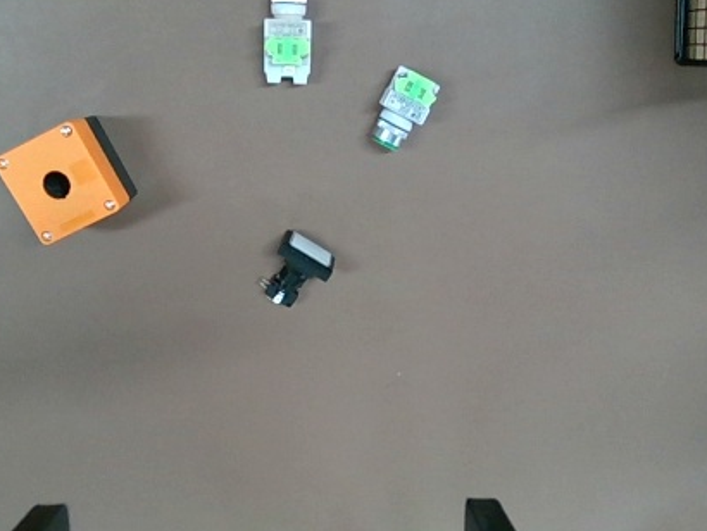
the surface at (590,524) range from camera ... 711 mm
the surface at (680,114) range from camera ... 589 mm
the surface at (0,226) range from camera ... 570 mm
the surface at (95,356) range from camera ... 613 mm
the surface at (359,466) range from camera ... 670 mm
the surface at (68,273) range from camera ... 588 mm
